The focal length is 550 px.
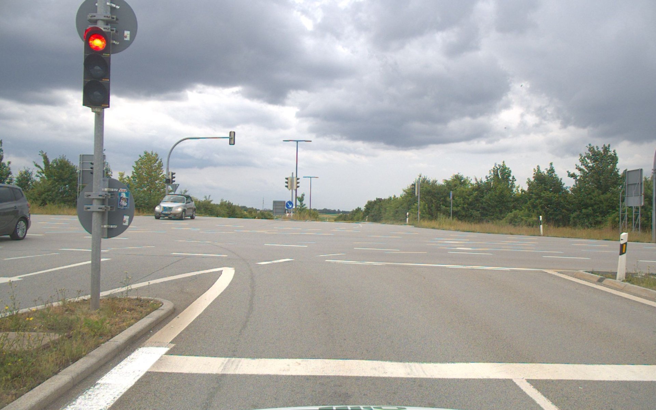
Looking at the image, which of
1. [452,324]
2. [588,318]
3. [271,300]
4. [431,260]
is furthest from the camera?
[431,260]

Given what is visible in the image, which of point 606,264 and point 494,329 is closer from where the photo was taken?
point 494,329

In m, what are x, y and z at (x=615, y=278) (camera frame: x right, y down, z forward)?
(6.38, 1.65, 12.50)

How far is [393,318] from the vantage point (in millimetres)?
7478

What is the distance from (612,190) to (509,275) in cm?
3319

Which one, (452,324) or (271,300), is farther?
(271,300)

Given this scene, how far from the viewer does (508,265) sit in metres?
14.3

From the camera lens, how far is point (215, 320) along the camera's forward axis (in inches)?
275

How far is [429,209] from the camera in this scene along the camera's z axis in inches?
1916

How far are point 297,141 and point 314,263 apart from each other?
36356mm

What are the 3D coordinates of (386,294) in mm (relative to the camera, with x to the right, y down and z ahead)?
(891, 1491, 9280)

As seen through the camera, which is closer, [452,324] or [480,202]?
[452,324]

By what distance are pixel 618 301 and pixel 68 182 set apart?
4476 centimetres

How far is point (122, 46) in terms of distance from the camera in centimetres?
723

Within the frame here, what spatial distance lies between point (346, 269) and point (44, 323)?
295 inches

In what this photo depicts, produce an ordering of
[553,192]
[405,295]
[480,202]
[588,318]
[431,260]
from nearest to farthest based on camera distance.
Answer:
[588,318] → [405,295] → [431,260] → [553,192] → [480,202]

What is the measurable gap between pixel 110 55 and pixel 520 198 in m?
43.7

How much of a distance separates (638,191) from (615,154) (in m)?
12.7

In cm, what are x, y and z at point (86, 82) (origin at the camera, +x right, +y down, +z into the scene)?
(-294, -136, 658)

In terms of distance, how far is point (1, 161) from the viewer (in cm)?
4250

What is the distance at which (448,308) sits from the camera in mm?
8269

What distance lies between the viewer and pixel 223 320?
7076 millimetres

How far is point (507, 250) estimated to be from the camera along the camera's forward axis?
18.8 metres
